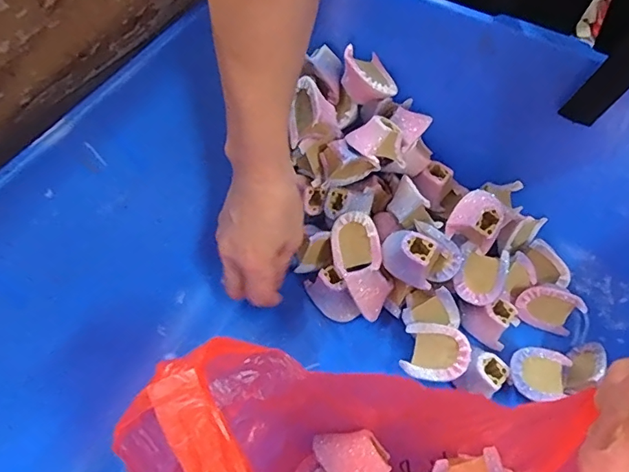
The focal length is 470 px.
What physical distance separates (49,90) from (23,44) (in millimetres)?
34

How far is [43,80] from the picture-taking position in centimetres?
33.8

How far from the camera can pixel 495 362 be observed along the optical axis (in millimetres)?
374

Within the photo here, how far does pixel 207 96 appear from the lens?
0.413 meters

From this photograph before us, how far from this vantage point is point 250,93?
1.045 feet

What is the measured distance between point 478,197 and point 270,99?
7.68 inches

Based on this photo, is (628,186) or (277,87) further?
(628,186)

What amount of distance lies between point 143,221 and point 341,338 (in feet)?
0.619

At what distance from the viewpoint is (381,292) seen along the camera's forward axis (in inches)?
15.68

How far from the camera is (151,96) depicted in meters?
0.368

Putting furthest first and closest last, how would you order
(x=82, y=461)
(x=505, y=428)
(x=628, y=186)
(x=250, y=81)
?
(x=628, y=186)
(x=82, y=461)
(x=250, y=81)
(x=505, y=428)

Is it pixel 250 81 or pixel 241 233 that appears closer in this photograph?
pixel 250 81

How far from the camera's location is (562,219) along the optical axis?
42.8cm

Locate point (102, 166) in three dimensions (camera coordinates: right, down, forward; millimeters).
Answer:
(-145, -48, 345)

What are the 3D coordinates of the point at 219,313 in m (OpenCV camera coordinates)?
(-0.082, 0.068, 0.425)

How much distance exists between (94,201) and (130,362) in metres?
0.130

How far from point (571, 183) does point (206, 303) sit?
34.7 cm

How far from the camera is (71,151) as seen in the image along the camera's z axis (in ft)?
1.069

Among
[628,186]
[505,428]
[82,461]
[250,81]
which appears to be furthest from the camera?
[628,186]

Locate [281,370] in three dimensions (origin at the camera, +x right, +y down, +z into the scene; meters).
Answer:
(-0.018, 0.076, 0.267)

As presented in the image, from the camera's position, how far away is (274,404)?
0.927ft

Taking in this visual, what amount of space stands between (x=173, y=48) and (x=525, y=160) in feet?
1.043
